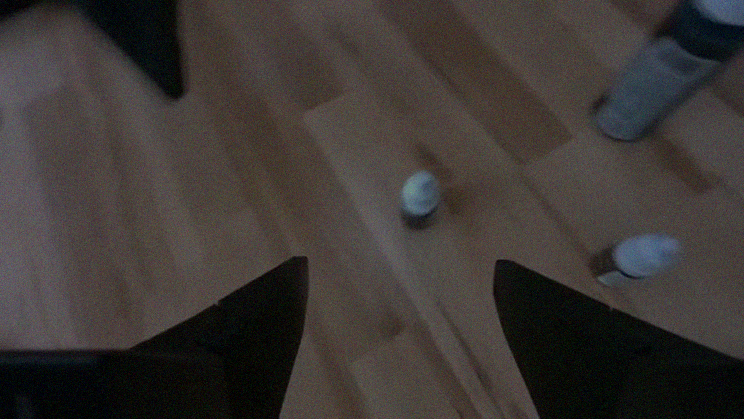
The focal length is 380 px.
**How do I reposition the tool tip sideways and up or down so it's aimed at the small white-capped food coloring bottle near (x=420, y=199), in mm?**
11 millimetres right / 1 millimetre up

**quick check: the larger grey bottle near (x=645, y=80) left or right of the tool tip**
right

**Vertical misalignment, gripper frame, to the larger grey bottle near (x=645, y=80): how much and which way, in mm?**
54 millimetres up

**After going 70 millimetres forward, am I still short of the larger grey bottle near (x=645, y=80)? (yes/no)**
yes

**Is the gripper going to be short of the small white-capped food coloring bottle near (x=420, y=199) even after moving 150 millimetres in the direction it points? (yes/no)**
no

